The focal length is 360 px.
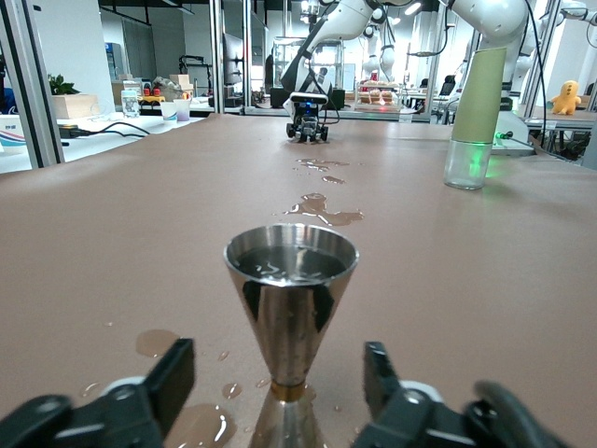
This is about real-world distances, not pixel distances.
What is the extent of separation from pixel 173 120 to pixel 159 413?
1537mm

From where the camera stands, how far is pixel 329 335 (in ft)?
0.87

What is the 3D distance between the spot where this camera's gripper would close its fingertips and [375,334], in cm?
12.5

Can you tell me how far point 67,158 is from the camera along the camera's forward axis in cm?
81.6

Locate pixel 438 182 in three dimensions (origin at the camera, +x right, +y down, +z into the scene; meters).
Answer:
(0.265, -0.088, 0.697)

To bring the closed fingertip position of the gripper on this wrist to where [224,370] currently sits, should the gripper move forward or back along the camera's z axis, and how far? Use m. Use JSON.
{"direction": "forward", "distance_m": 0.067}

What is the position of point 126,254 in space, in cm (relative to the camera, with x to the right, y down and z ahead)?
(-18.3, 2.7, 37.5)

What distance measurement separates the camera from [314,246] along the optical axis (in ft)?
0.48

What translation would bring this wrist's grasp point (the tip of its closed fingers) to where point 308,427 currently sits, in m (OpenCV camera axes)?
(0.014, 0.031, 0.004)

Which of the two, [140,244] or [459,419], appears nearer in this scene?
[459,419]

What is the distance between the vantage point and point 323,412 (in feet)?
0.67

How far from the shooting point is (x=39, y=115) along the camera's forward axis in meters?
0.63

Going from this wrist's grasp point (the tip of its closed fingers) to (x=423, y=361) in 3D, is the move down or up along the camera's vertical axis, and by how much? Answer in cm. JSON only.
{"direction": "down", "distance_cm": 2.9}

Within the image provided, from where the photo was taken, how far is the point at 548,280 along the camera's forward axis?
0.35 metres

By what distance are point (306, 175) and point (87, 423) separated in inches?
24.90

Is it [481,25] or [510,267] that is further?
[481,25]

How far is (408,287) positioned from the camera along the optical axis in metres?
0.33

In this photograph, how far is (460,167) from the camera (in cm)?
65.5

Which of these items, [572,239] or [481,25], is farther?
[481,25]

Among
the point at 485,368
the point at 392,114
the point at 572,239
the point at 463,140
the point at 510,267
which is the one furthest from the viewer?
the point at 392,114

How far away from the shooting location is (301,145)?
1.04m

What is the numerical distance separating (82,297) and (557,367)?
363 mm

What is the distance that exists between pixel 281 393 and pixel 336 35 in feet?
4.12

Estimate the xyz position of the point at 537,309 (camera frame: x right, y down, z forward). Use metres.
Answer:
(0.202, 0.069, 0.306)

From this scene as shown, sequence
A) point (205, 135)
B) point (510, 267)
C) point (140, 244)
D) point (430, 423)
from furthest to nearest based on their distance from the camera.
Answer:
point (205, 135) → point (140, 244) → point (510, 267) → point (430, 423)

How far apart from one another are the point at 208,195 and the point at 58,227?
0.21m

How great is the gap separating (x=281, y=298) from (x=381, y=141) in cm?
110.7
